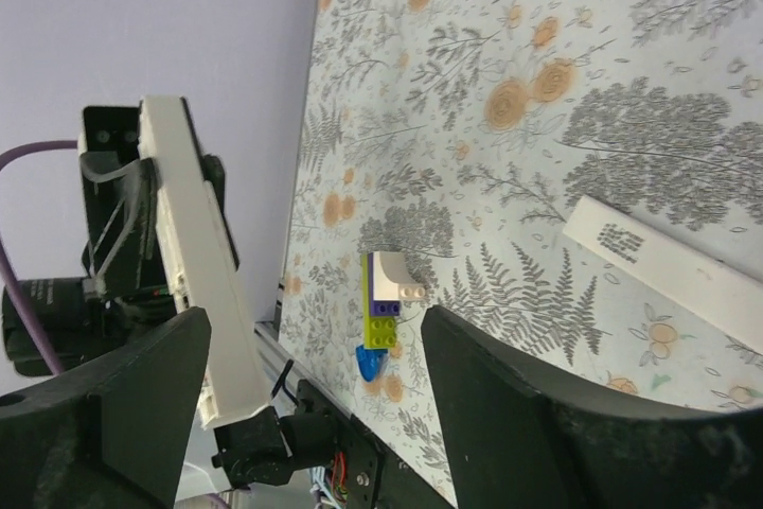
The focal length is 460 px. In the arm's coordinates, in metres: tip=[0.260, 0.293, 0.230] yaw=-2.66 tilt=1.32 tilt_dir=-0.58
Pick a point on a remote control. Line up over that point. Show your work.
Remote control: pixel (675, 267)
Going straight down, the gripper lands at: (680, 315)
Offset right in the image ~ 0.003 m
Offset up in the image ~ 0.027 m
Image right, in the arm's axes = (cos(yaw), sin(yaw)) = (cos(-2.66), sin(-2.66)) = (-0.886, -0.463)
Image up, in the arm's axes = (-sin(yaw), cos(yaw)) = (0.463, -0.886)
Move = offset right * image right + offset up * image up = 0.003 * (-0.886, -0.463) + 0.027 * (0.463, -0.886) = (0.010, -0.025) m
Goal = tip + move = (0.260, 0.293) + (0.010, -0.025) = (0.270, 0.268) m
Length of the move = sqrt(0.010**2 + (-0.025)**2) = 0.027 m
Lined up already (within 0.02 m)? 0.027 >= 0.02, so no
